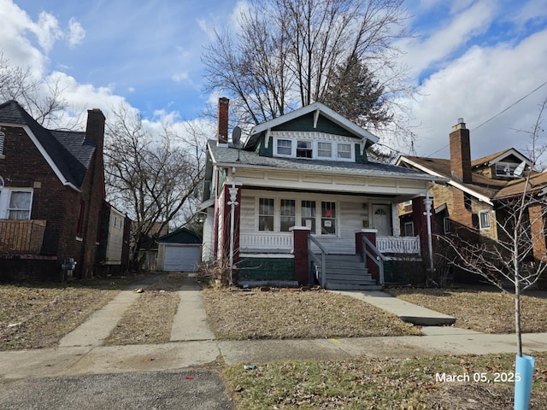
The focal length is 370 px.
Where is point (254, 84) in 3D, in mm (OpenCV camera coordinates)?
(-1414, -8829, 27500)

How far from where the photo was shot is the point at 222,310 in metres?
8.75

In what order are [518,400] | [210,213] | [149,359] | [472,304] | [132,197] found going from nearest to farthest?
[518,400] < [149,359] < [472,304] < [210,213] < [132,197]

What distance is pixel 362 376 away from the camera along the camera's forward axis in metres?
4.48

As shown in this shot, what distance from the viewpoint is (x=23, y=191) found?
1401cm

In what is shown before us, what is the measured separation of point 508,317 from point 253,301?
607 cm

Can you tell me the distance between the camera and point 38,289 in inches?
446

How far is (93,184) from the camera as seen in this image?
1770 cm

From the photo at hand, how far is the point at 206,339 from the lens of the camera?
6.43 meters

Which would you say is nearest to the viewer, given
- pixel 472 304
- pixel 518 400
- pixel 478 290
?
pixel 518 400

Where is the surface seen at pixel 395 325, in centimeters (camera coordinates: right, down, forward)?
(247, 245, 757)

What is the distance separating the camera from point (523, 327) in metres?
7.89

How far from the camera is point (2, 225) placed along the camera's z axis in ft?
42.1

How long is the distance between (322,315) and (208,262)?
399 inches

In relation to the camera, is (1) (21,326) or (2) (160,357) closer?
(2) (160,357)

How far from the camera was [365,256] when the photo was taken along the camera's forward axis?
46.4ft

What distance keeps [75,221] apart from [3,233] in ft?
9.02

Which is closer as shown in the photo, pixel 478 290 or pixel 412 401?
pixel 412 401

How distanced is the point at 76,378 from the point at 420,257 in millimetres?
12850

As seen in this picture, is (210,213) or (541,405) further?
(210,213)

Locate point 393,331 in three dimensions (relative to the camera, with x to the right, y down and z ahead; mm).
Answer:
(2324, 2456, 7238)

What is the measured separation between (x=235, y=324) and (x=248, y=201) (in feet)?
29.7

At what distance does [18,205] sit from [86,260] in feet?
13.0
